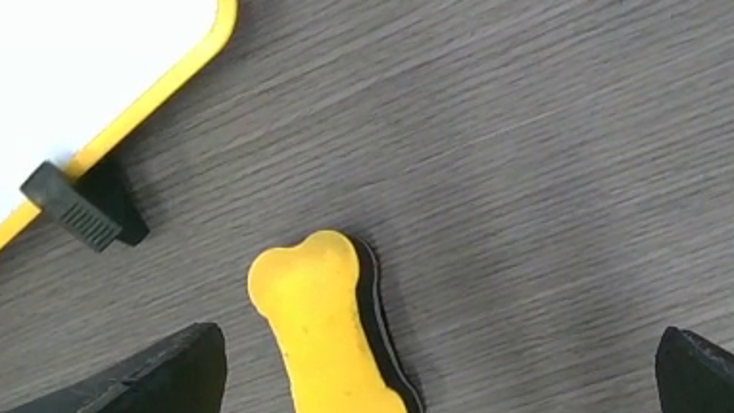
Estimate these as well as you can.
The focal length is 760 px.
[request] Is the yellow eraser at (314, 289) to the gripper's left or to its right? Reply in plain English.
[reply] Left, as far as I can tell.
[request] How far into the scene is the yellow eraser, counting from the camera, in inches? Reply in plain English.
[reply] It's roughly 9.2 inches from the lens.
